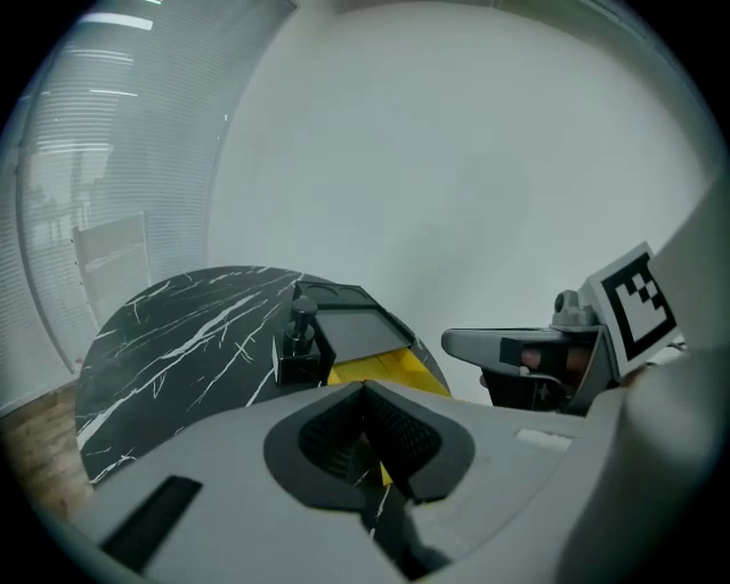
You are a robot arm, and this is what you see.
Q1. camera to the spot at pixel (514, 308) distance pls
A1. 53.0 cm

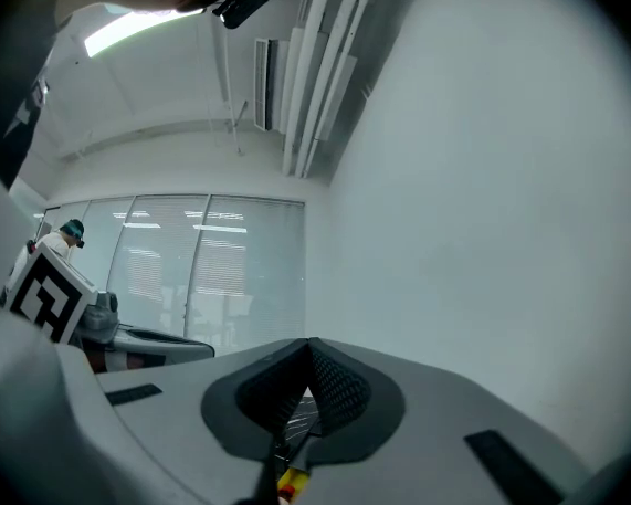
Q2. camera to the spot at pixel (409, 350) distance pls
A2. 57.3 cm

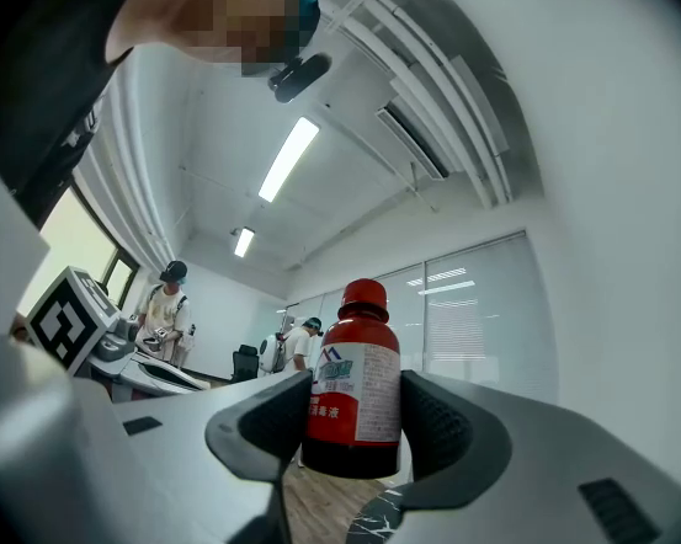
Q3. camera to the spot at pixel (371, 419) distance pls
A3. 6.4 cm

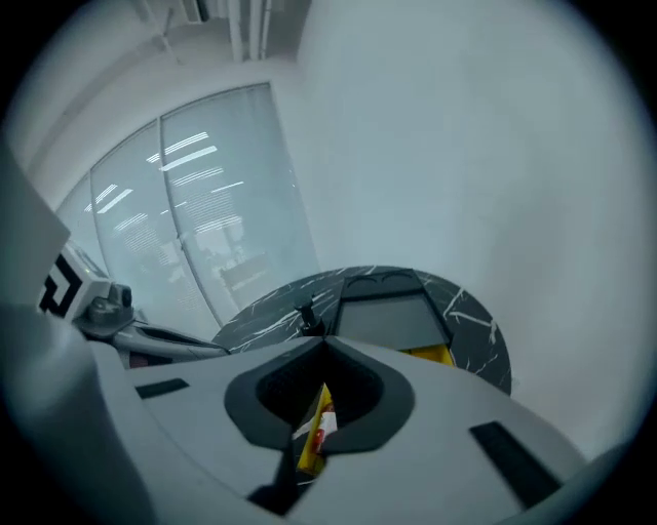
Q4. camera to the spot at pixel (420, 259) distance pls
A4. 60.0 cm

